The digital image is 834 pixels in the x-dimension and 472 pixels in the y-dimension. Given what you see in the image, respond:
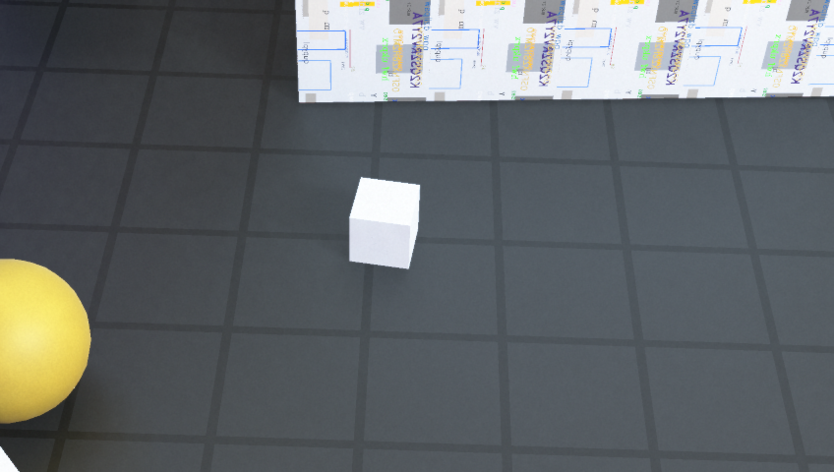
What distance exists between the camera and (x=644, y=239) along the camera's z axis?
55.8 cm

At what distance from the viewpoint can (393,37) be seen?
592 mm

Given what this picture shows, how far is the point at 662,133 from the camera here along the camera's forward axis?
0.61m

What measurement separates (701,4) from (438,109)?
0.410ft

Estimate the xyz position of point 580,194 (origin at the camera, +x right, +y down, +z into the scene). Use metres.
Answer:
(0.070, -0.018, 0.577)

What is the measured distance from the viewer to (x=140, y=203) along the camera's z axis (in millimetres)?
564

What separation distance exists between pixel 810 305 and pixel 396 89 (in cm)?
20.5

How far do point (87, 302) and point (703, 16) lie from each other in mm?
290

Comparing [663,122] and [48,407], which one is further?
[663,122]

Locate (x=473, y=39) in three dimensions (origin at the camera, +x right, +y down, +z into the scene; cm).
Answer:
(2.5, -8.6, 59.5)

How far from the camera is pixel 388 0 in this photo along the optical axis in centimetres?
57.8

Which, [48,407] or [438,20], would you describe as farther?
[438,20]

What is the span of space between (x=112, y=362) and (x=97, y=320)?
2.3 cm

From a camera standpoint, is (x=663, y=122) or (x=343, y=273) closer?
(x=343, y=273)

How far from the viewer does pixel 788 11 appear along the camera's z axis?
0.59 m

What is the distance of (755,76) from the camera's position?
619 mm

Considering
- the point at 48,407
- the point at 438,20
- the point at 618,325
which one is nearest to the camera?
the point at 48,407

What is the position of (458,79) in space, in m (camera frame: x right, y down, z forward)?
(0.019, -0.071, 0.610)

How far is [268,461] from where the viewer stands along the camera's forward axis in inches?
18.57

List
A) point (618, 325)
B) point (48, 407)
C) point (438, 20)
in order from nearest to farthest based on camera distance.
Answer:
point (48, 407) < point (618, 325) < point (438, 20)

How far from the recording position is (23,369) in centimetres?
44.6

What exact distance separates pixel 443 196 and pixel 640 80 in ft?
0.38

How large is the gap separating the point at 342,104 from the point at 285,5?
83mm
